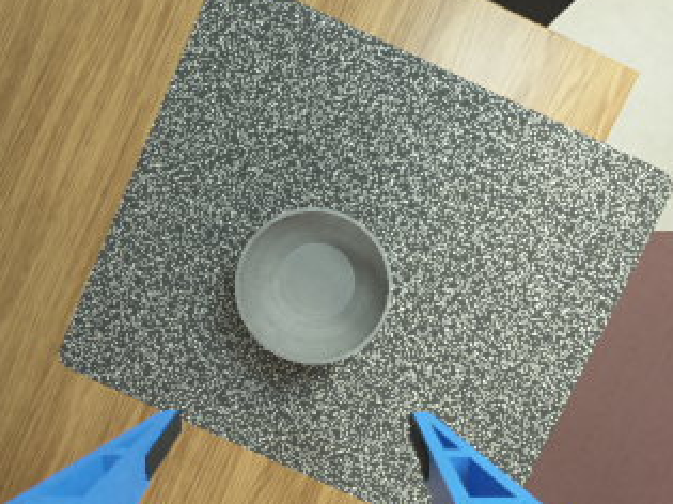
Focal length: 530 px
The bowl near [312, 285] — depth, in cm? 44.1 cm
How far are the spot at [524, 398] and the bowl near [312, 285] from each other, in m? 0.203 m
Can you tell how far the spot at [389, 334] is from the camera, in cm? 44.6 cm
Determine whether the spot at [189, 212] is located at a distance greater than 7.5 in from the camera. yes
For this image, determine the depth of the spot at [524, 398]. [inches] 17.6 in
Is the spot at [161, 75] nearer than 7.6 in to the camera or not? no
